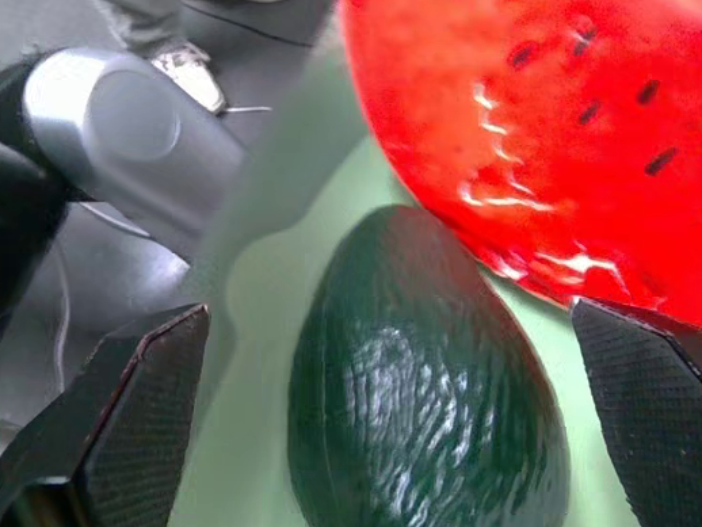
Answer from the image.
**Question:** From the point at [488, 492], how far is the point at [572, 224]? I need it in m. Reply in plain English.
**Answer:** I'd say 0.068 m.

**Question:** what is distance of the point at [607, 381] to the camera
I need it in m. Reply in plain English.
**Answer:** 0.089 m.

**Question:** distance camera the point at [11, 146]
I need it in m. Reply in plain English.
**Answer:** Approximately 0.299 m.

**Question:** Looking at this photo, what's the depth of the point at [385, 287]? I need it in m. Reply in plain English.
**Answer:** Approximately 0.109 m.

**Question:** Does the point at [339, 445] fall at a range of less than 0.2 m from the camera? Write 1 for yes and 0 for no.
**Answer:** 1

